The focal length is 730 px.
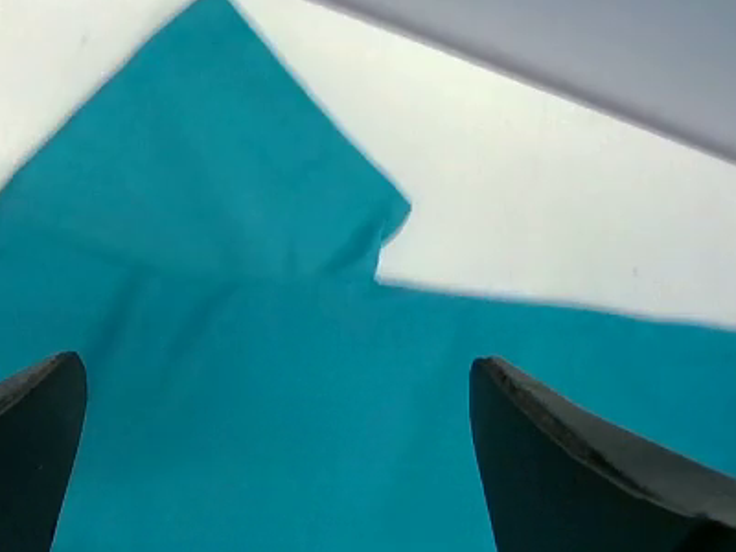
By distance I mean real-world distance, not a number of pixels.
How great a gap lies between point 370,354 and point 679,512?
0.994 feet

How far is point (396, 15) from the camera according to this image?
14.43 inches

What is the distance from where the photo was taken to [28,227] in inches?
11.57

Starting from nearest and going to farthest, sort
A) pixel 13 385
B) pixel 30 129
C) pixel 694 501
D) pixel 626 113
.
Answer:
pixel 694 501
pixel 13 385
pixel 30 129
pixel 626 113

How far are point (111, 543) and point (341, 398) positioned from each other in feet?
0.42

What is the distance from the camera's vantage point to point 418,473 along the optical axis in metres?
0.39

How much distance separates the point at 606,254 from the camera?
18.04 inches

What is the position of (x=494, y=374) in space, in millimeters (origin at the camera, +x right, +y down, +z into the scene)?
(23, 18, 134)

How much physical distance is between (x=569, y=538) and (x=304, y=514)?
27.9 cm

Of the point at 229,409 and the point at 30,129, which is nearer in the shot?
the point at 30,129

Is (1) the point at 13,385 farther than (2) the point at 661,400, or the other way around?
(2) the point at 661,400

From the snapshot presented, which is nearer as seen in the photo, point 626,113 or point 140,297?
point 140,297

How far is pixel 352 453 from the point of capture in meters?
0.37

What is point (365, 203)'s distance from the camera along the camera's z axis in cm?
37.2

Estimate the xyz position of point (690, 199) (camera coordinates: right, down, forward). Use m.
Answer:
(0.211, -0.050, 0.495)

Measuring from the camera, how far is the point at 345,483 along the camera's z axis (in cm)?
36.7

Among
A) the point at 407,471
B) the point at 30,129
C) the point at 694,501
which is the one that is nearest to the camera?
the point at 694,501

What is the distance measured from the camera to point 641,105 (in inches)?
17.55

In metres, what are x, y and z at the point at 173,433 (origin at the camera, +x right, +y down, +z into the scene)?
(-0.089, 0.072, 0.324)

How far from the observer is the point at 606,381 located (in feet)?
1.50

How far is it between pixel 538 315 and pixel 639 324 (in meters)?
0.08

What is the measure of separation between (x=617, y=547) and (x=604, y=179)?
0.40m

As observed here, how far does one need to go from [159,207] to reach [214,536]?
0.16m
